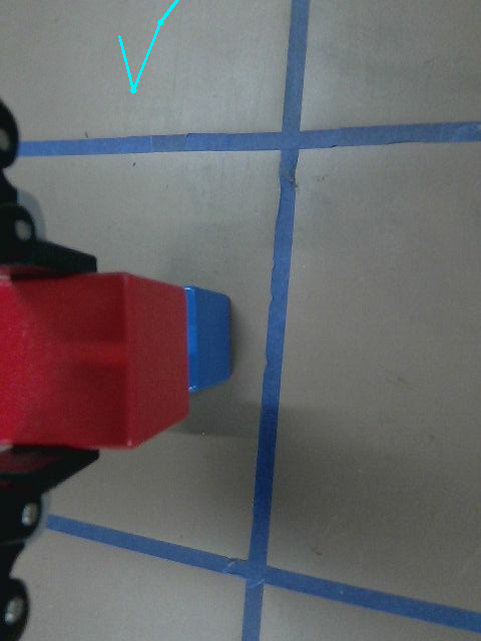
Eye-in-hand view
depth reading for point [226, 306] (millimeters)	257
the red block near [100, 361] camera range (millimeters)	131
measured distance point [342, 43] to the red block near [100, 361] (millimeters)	215
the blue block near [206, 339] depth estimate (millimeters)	226
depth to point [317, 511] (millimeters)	244
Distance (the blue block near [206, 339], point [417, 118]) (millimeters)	152
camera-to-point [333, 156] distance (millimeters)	244
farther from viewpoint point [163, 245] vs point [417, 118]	point [163, 245]
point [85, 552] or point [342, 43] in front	point [342, 43]
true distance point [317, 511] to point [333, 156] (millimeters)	186
